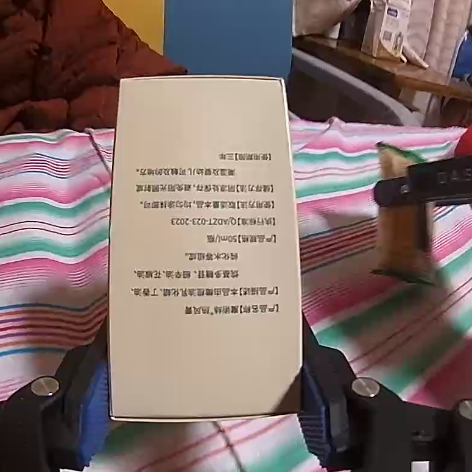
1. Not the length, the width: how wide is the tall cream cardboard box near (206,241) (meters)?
around 0.053 m
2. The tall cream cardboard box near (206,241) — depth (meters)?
around 0.102 m
